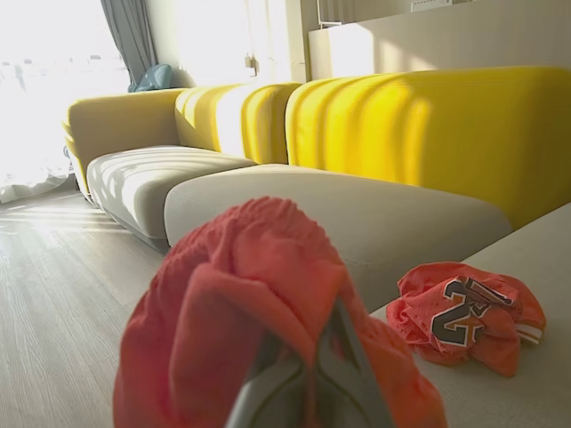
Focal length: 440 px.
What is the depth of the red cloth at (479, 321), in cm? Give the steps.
Actual size ≈ 18.3 cm
Edge pixels: (397, 299), (540, 338)
Size in pixels = √((540 − 397)² + (338 − 299)²) = 148 px
Depth = focal length × actual size ÷ size in pixels = 440 × 18.3 ÷ 148 = 54.4 cm
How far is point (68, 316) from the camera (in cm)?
152.8
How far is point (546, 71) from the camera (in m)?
1.182
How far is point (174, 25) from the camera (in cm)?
323.4
